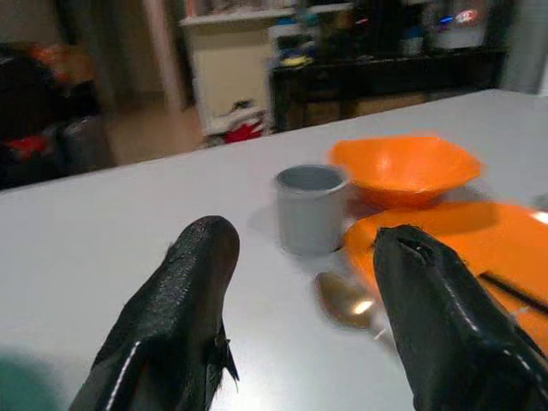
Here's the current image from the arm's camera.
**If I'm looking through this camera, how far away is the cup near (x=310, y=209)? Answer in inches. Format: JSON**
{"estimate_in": 14.1}

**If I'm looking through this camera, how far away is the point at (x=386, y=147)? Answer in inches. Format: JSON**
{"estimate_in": 21.2}

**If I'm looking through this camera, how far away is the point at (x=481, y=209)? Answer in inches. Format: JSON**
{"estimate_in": 16.9}

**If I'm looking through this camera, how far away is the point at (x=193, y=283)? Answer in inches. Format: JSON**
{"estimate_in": 2.7}

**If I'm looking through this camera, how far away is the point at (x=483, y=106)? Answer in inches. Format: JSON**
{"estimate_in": 35.4}

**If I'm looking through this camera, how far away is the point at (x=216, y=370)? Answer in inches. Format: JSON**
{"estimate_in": 3.0}

